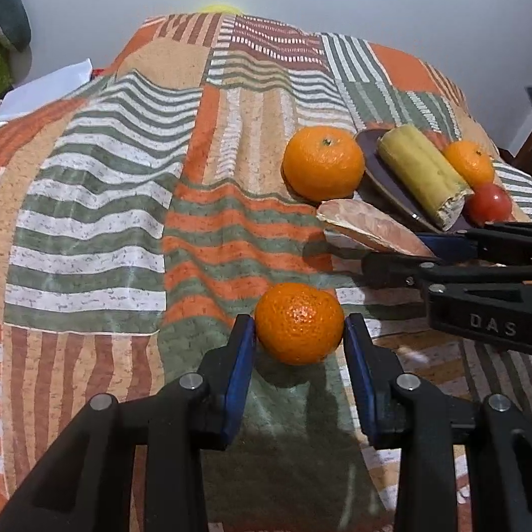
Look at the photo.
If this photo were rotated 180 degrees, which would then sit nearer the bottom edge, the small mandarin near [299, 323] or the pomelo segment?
The pomelo segment.
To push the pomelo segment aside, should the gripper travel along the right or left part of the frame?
Right.
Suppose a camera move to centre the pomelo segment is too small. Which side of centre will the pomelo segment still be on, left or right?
Right.
